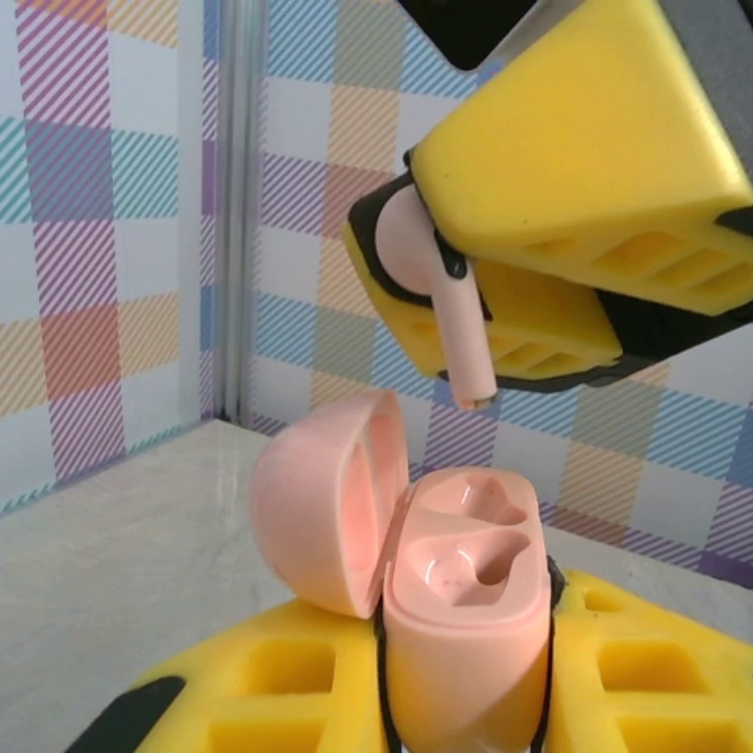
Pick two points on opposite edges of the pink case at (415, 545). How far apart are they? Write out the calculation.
Physical size ≈ 4.4 cm
Endpoints: (315, 413), (540, 709)
Size in the image = sqrt((540 - 315)^2 + (709 - 413)^2) = 372 px
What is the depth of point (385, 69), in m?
0.691
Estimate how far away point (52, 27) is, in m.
0.534
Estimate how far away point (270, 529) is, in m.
0.068
